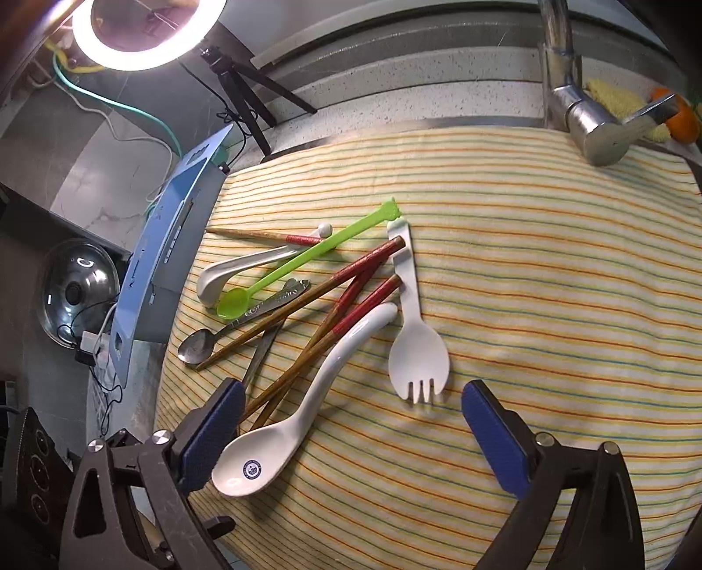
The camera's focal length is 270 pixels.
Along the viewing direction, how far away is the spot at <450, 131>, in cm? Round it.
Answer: 17 centimeters.
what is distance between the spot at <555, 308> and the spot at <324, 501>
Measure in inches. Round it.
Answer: 6 inches.
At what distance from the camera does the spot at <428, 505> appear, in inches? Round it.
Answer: 4 inches.
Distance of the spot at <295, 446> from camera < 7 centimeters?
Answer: No.
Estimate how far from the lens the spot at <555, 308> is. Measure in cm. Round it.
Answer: 11 centimeters.
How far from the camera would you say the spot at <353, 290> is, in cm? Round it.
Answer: 16 centimeters.
